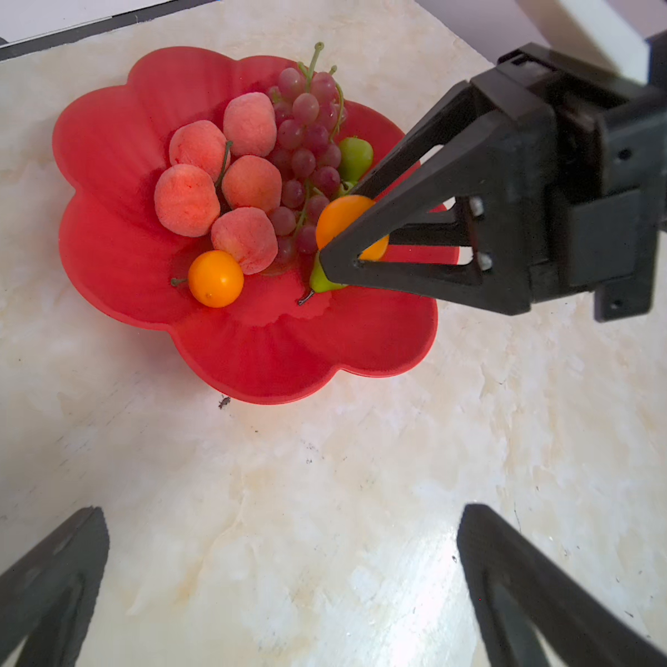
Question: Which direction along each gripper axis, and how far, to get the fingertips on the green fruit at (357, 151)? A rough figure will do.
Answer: Measured from the fingertips in the gripper frame, the green fruit at (357, 151) lies 62 mm right, 65 mm up and 241 mm forward.

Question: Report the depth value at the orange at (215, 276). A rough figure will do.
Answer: The orange at (215, 276) is at a depth of 218 mm.

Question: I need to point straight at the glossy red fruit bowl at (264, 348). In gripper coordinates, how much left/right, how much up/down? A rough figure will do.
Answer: The in-plane displacement from the gripper axis to the glossy red fruit bowl at (264, 348) amounts to 6 mm left and 27 mm down.

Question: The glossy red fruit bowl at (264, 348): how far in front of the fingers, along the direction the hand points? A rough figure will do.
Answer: In the gripper's forward direction, the gap from the tips to the glossy red fruit bowl measures 128 mm.

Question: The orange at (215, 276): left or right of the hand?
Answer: Relative to the gripper, the orange at (215, 276) is on the left.

